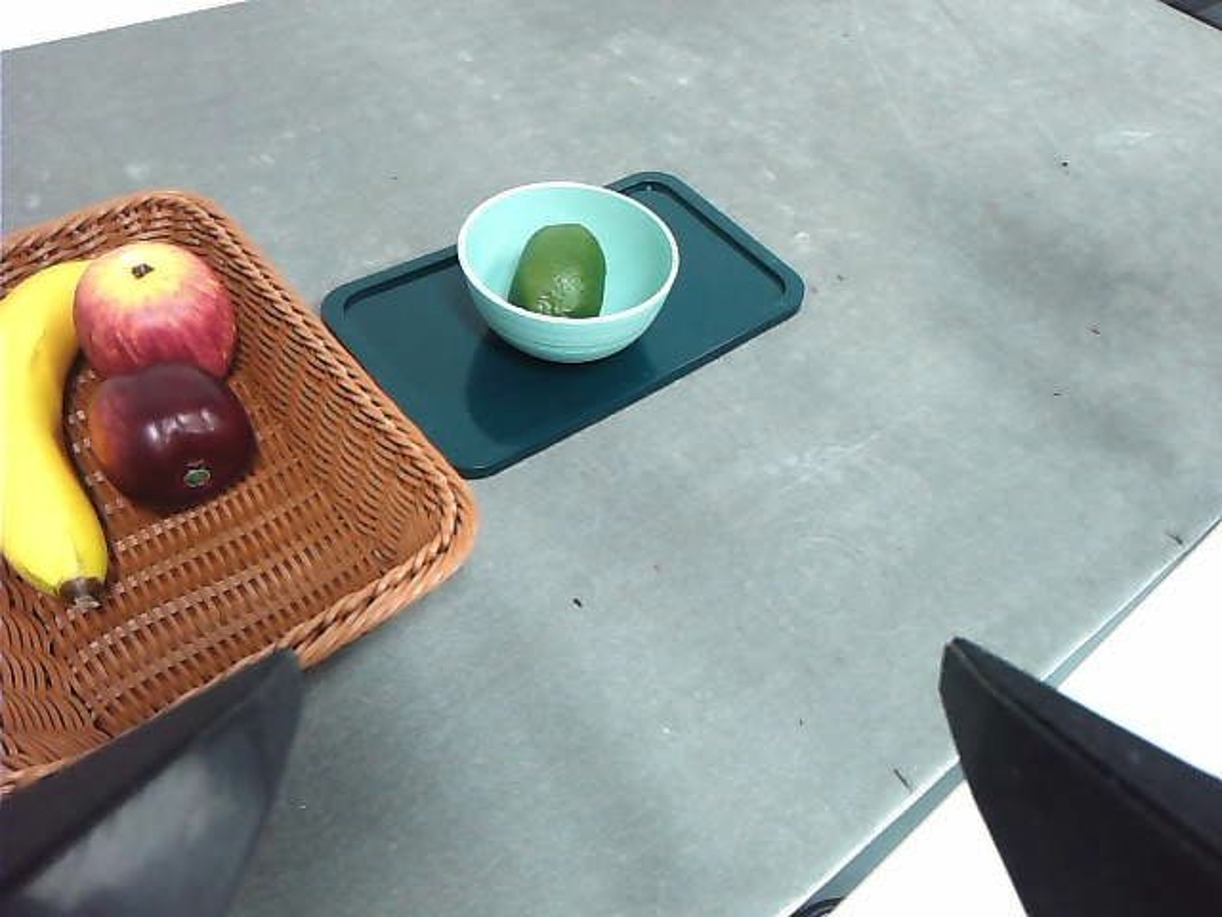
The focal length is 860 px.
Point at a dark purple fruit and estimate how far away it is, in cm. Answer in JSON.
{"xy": [174, 432], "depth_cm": 36.8}
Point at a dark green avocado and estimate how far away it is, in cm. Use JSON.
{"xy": [558, 268], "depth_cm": 47.4}
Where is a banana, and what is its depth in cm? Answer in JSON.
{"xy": [39, 461], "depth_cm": 36.9}
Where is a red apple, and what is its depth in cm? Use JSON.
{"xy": [155, 308], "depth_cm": 39.5}
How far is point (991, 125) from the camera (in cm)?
70.2
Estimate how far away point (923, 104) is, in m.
0.715
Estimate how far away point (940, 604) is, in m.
0.418
